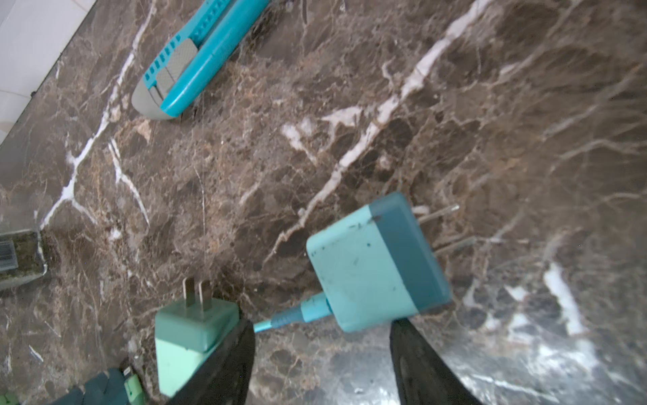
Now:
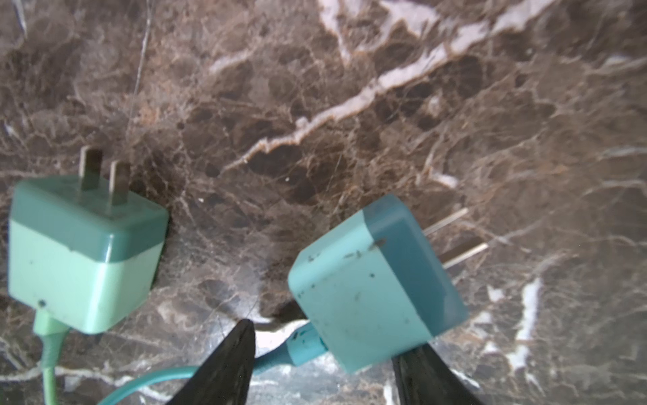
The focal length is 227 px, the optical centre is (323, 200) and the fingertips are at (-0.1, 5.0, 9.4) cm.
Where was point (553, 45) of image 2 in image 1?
[451, 84]
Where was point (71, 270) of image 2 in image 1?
[188, 364]
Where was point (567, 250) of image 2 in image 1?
[567, 226]
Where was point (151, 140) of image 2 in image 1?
[218, 260]
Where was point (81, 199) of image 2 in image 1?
[187, 313]
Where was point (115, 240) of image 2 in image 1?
[208, 335]
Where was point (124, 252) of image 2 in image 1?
[214, 342]
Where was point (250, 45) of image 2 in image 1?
[257, 179]
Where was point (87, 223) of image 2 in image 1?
[192, 328]
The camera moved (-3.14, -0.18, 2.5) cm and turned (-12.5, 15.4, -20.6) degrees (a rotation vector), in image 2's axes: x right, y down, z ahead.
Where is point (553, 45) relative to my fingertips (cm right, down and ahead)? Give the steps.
Same point in image 1: (451, 84)
Lens distortion: small
Without the rotation = (451, 84) rotated by (12.5, -15.4, 20.6) degrees = (429, 79)
Parallax in x = 429 - 553 = -124 px
Pixels from centre = 429 - 323 = 106 px
Depth = (focal length * move right - pixels from centre * move ahead) / parallax = (227 * (-3.14) - 106 * 2.5) / (-124) = (-712.78 - 265) / (-124) = -977.78 / (-124) = 7.9 cm
Right of the camera ≈ 8.0 cm
Down from the camera ≈ -5.0 cm
From the fingertips = (right, down, depth) - fingertips = (8.0, -5.0, 7.9) - (-0.1, 5.0, 9.4) = (8.1, -10.0, -1.5) cm
Between the fingers? no
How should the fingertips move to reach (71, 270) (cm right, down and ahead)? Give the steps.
Same point in image 1: (188, 364)
Lens distortion: small, but non-square pixels can throw off triangulation
Depth by eye ≈ 7.8 cm
Right of the camera ≈ -8.7 cm
Down from the camera ≈ 2.2 cm
From the fingertips = (right, down, depth) - fingertips = (-8.7, 2.2, 7.8) - (-0.1, 5.0, 9.4) = (-8.6, -2.8, -1.6) cm
Between the fingers? no
